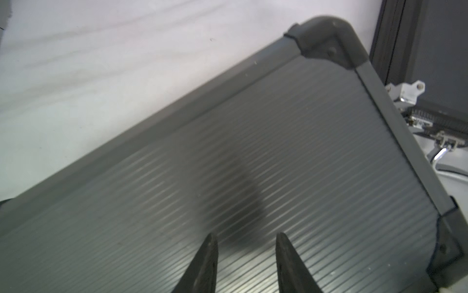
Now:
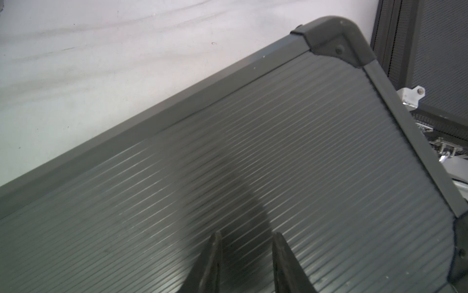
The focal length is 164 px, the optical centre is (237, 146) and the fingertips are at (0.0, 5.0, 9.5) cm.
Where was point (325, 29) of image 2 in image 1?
[317, 31]
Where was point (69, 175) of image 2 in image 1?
[84, 178]
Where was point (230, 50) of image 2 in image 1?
[228, 45]
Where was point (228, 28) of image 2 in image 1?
[225, 23]
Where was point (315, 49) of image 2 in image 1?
[306, 53]
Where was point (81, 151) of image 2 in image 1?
[96, 156]
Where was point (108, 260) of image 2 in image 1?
[122, 251]
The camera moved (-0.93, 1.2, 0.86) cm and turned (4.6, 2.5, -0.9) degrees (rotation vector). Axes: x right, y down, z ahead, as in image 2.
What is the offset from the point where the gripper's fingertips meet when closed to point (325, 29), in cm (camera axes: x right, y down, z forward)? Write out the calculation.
In image 1: (317, 31)
Lens distortion: small
Without the rotation = (317, 31) rotated by (-4.6, -2.5, 0.9) degrees = (306, 53)
Parallax in y = 53 - 29 = 24 px
Pixels from centre = 53 - 146 = -93 px
Depth = (focal length * move down - pixels from centre * move ahead) / parallax = (164 * 1.2 - (-93) * 0.86) / 24 = (196.8 - (-79.98)) / 24 = 276.78 / 24 = 11.5 cm
Right of the camera: about 6.2 cm
Down from the camera: about -7.7 cm
From the fingertips = (right, down, depth) - fingertips = (6.2, -7.7, 11.5) - (0.0, 5.0, 9.5) = (6.2, -12.7, 2.0) cm
Between the fingers? no
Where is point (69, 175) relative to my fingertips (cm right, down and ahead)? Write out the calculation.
In image 1: (84, 178)
Lens distortion: small
Without the rotation = (84, 178) rotated by (-4.6, -2.5, 0.9) degrees = (66, 191)
Parallax in y = 191 - 175 = 16 px
Pixels from centre = 191 - 146 = 45 px
Depth = (focal length * move down - pixels from centre * move ahead) / parallax = (164 * 1.2 - 45 * 0.86) / 16 = (196.8 - 38.7) / 16 = 158.1 / 16 = 9.9 cm
Right of the camera: about -10.2 cm
Down from the camera: about 1.6 cm
From the fingertips = (right, down, depth) - fingertips = (-10.2, 1.6, 9.9) - (0.0, 5.0, 9.5) = (-10.2, -3.4, 0.4) cm
Between the fingers? no
